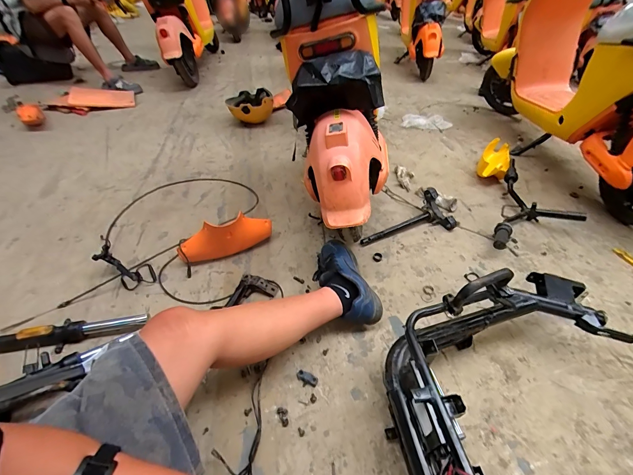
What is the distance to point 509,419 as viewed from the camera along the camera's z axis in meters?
0.655

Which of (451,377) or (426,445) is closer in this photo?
(426,445)

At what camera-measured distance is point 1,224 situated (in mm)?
948

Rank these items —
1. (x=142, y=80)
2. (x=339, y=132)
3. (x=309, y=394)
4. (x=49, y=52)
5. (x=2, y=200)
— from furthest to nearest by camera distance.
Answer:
(x=142, y=80) > (x=49, y=52) > (x=2, y=200) > (x=339, y=132) > (x=309, y=394)

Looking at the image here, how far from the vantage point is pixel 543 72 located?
5.600ft

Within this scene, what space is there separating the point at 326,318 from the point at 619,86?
1374 mm

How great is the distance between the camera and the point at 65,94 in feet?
5.396

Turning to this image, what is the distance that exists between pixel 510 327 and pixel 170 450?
0.866 m

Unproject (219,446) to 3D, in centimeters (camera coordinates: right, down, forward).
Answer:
(-19.4, 42.0, 59.5)

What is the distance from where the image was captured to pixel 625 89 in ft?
3.506

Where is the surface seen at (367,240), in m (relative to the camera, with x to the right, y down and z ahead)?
(0.176, 0.010, 1.027)

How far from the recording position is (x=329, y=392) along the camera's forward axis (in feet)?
2.220

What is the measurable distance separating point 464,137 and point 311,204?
1.191m

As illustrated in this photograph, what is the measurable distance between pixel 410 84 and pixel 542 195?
5.127ft

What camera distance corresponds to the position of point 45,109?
1.551 meters

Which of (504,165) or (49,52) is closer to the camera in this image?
(504,165)

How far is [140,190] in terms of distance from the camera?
3.767 ft

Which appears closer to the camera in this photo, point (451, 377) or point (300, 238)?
point (451, 377)

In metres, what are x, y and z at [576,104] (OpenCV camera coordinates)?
(1.131, -0.578, 1.287)

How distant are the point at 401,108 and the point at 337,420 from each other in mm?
1966

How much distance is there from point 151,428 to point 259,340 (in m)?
0.220

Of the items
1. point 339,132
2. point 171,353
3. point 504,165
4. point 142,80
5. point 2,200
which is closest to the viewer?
point 171,353

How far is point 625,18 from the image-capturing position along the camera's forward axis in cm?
104.6
